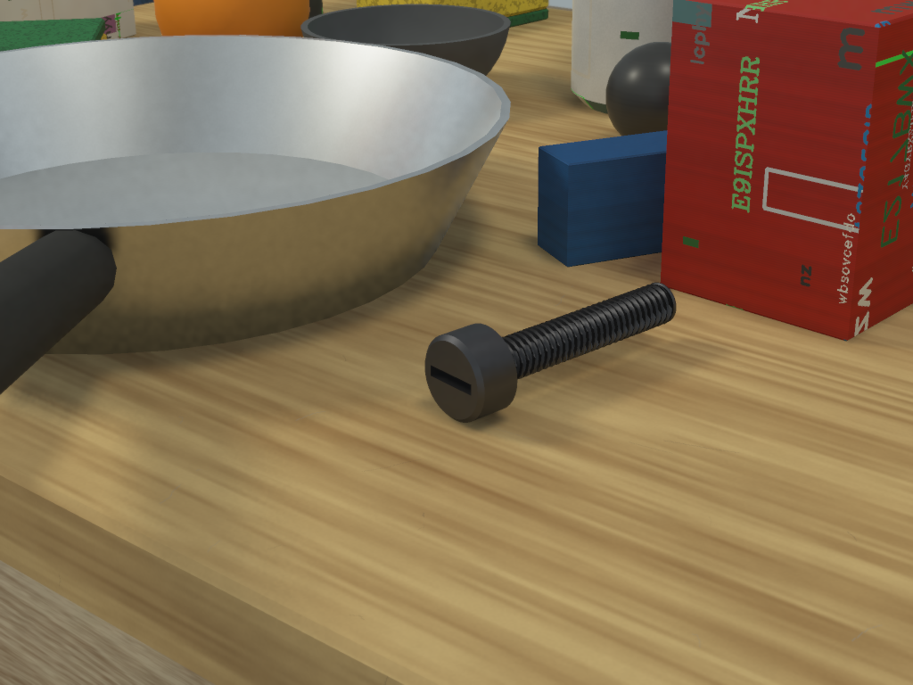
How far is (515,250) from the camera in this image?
477 millimetres

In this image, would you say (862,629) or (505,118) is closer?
(862,629)

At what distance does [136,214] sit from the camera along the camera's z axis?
0.50m

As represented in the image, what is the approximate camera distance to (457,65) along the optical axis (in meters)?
0.53

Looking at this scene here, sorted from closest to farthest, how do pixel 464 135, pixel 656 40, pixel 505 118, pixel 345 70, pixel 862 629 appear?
pixel 862 629, pixel 505 118, pixel 464 135, pixel 345 70, pixel 656 40

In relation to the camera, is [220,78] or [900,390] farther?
[220,78]

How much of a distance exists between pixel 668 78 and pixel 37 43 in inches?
10.89

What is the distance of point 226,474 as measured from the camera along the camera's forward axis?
13.30 inches

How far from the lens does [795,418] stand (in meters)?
0.36

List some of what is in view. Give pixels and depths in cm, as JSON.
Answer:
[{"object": "block", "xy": [602, 198], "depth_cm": 45.6}]

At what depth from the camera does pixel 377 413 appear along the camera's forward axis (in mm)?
367

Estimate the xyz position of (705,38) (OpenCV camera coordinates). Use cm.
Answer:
(7.0, -8.5, 40.6)

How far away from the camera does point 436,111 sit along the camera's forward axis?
526 millimetres

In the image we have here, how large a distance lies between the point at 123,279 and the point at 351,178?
0.564 ft

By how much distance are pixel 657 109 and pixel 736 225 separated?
150mm

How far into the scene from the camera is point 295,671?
0.948 feet

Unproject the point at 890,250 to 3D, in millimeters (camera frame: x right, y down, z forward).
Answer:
(122, -26, 407)

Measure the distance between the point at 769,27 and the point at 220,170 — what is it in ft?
0.78
